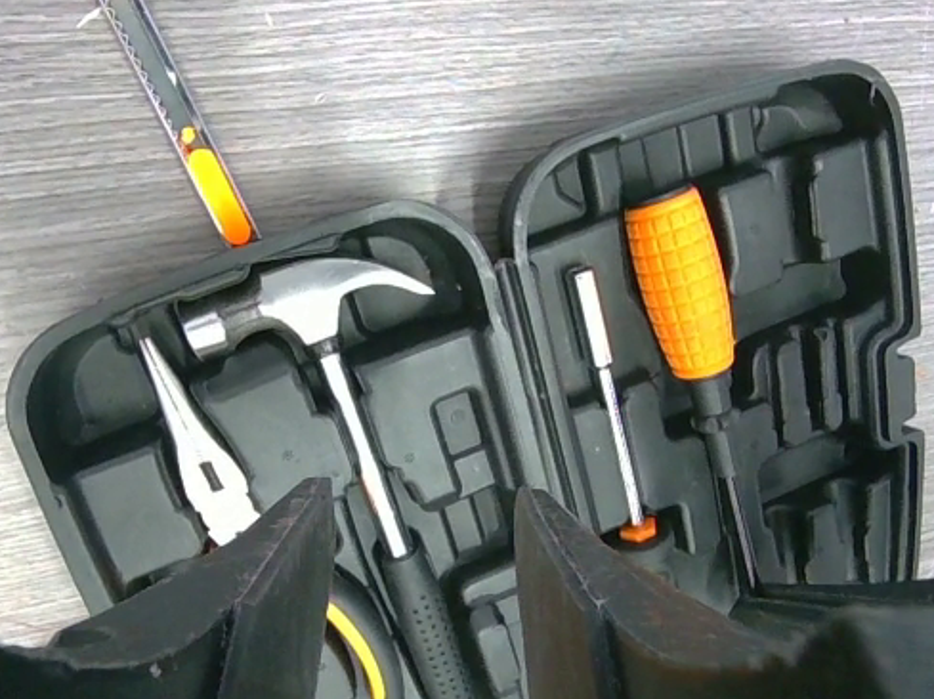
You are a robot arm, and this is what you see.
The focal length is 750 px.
If the gripper moved sideways into the ribbed orange tool handle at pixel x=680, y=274, which side of the gripper, right or left, would lead into the contact, as the camera sees it? right
If the ribbed orange tool handle were pushed directly away from the centre of the photo, which way would it move in the image, left or right? right
